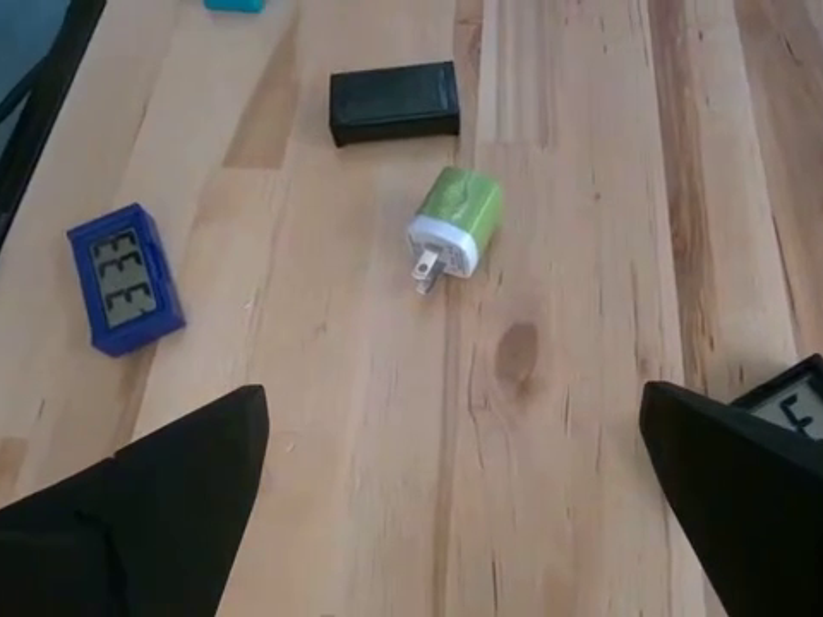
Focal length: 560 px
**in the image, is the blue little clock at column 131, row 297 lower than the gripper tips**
Nope.

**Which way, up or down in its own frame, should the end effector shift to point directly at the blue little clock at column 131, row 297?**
It's down.

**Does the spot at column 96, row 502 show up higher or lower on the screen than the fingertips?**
The spot at column 96, row 502 is lower in the image.

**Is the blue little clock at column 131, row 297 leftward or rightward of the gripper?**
Left, judging by the image.

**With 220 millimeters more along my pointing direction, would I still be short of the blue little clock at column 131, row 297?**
nope

